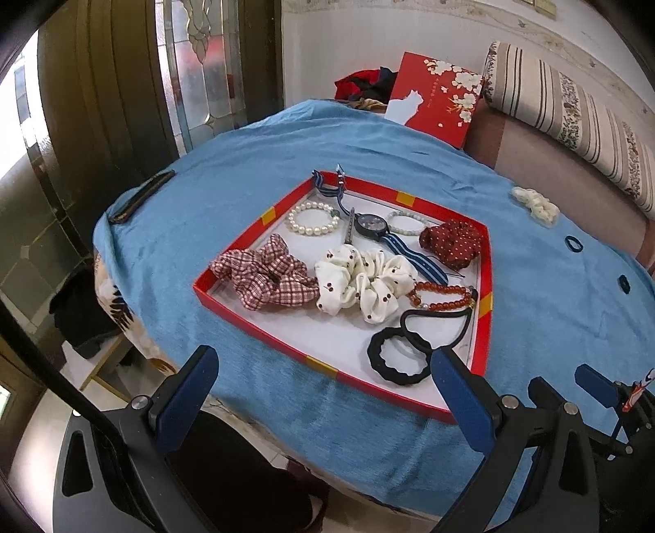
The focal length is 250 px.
Give me the range from the camera to the spot at (380,412). Use mm.
That's 176 mm.
Tell me: the spot at (416,447) or the spot at (442,308), which is nearer the camera?
Closer: the spot at (416,447)
From where the camera stands, is the spot at (256,258) or the spot at (375,177) closer?
The spot at (256,258) is nearer the lens.
Where along the depth axis is the spot at (414,326), counting from the camera, in mm?
Its depth is about 219 mm.
Camera-to-spot at (329,380) range, in mm?
The spot at (329,380) sits about 193 mm away.
Measure the straight-line distance from the spot at (442,308) to the spot at (414,326). Use mm.
It comes to 40 mm.
Between the spot at (329,380) and the spot at (380,412), how far is it, in mm?
Roughly 50 mm.
